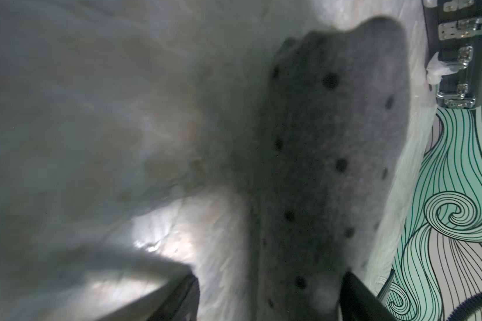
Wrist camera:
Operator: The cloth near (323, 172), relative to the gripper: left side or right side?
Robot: right
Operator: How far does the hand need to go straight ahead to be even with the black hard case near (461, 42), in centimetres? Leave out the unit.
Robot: 20.7
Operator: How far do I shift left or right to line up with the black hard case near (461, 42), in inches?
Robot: right by 9.1
